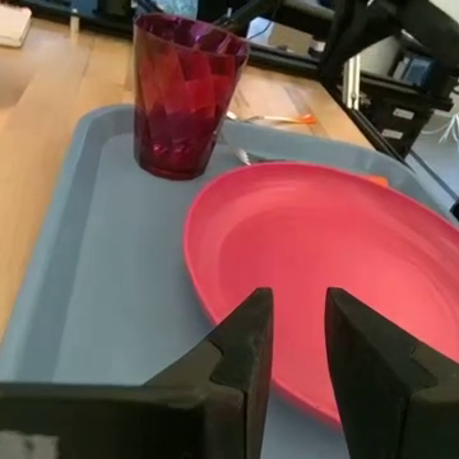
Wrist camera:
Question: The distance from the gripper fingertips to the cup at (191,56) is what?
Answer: The cup is 0.239 metres away.

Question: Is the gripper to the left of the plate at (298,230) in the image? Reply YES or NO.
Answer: YES

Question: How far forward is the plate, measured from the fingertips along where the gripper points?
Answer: It's 0.226 metres.

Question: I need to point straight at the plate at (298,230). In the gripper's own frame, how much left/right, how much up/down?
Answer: It's 0.022 metres right and 0.058 metres down.

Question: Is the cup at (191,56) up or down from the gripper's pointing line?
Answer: Go up.

